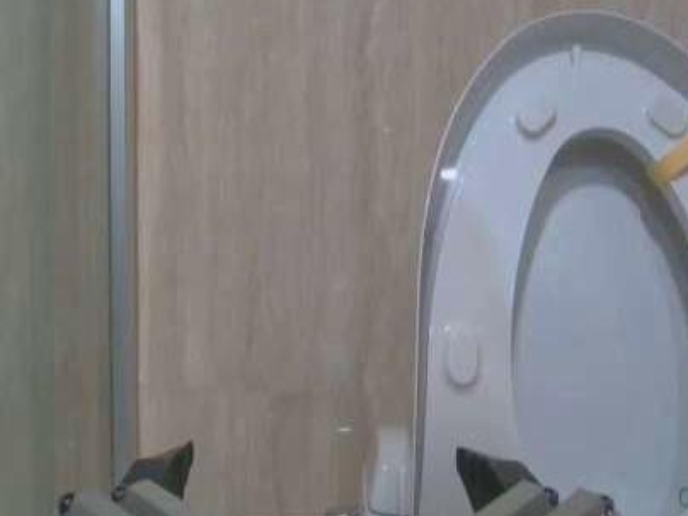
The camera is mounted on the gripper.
> How far away does the spot at pixel (455,181) sit from the point where this was shot? Use millimeters. Roughly is fine. Spell it out.
five hundred sixty-seven millimetres
> I'd like the distance from the camera to the spot at pixel (547,118). Use millimeters. Roughly is fine. Spell it out.
five hundred sixty millimetres
> Taking depth into account, what's the distance between the spot at pixel (152,33) and the spot at pixel (547,118)? Use millimeters. Roughly is fine. Spell it out.
five hundred thirty-seven millimetres
> From the camera, how far is the spot at pixel (482,346)? Use millimeters. Roughly is fine. Spell it out.
five hundred twenty-six millimetres
> What distance is the spot at pixel (152,33) from the camera at? Use millimeters. Roughly is fine. Spell it out.
seven hundred seventy-six millimetres
> Report the point-to-point distance between the spot at pixel (460,259) and the spot at pixel (482,346). Use millimeters. Roughly is fine. Spell it out.
sixty-seven millimetres
> From where this photo was taken, how far away is the spot at pixel (322,353)? Use millimeters. Roughly is fine. Spell it out.
seven hundred sixty-five millimetres
> Estimate the real-world distance between the spot at pixel (470,394) and the spot at pixel (322,353). Use millimeters. Roughly is fine. Spell it out.
two hundred ninety millimetres
